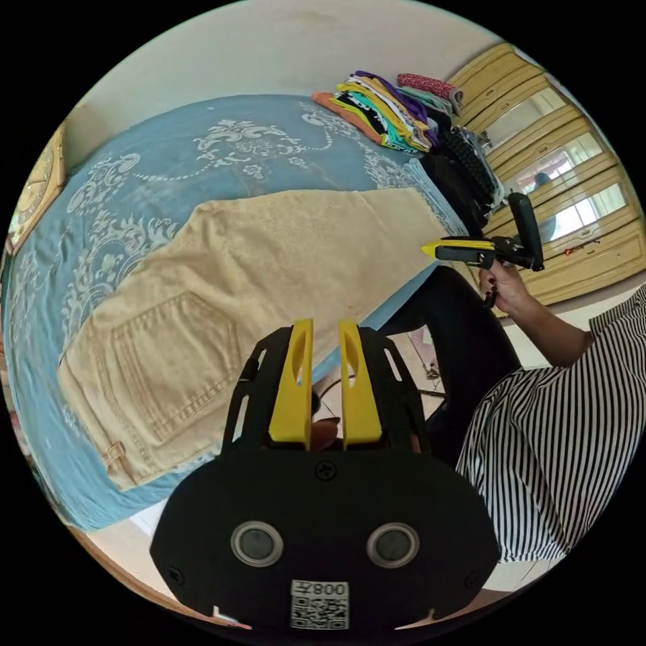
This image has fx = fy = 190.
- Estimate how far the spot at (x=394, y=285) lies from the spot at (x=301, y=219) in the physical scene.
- About 215 millimetres, straight-line.
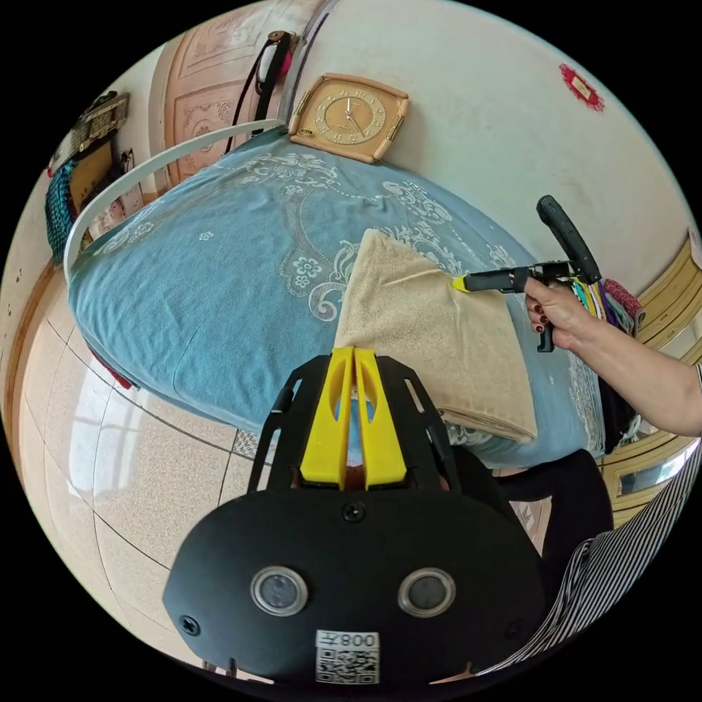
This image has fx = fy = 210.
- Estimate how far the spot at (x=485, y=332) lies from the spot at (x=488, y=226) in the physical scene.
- About 759 millimetres, straight-line.
